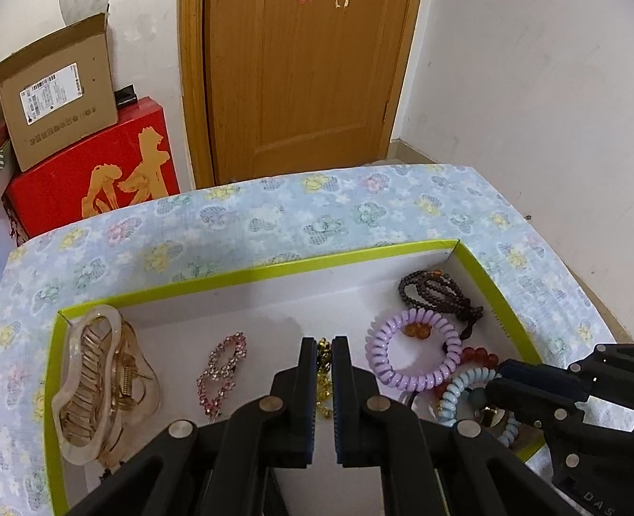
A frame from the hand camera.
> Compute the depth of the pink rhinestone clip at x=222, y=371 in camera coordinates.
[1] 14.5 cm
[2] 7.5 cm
1
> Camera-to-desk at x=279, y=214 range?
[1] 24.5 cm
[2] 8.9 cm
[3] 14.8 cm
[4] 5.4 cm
1
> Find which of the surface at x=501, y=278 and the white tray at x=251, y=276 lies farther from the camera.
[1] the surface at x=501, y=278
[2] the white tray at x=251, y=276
1
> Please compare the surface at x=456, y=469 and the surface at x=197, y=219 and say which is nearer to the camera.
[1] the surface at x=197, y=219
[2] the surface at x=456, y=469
2
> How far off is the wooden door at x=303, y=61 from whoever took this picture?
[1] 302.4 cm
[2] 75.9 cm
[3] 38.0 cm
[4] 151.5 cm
2
